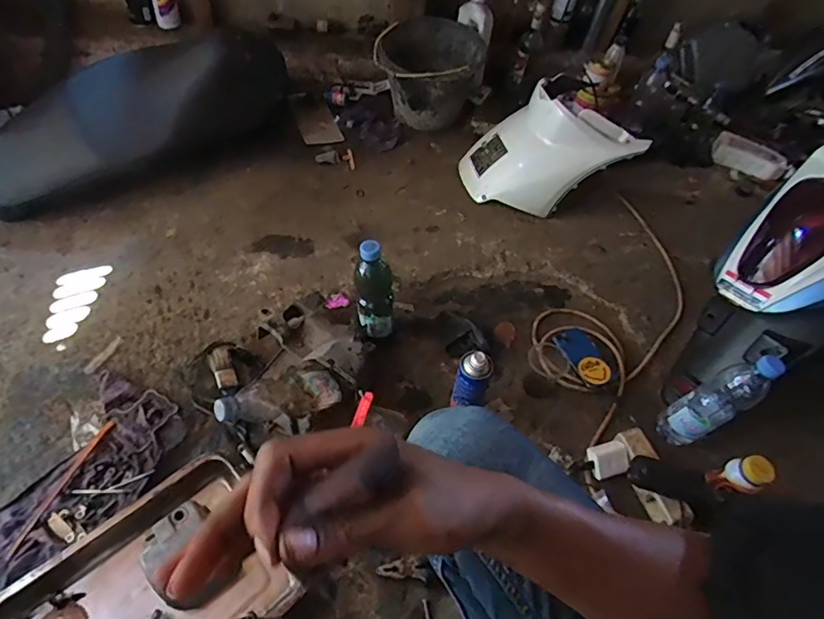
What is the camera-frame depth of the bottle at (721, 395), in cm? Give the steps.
Edge pixels: (660, 435), (781, 360)
Real span across the line of sight ≈ 22.9 cm
Apparent span = √((781 − 660)² + (435 − 360)²) = 142 px
Focal length ≈ 500 px
Depth = focal length × real span / apparent span = 500 × 22.9 / 142 = 80.6 cm
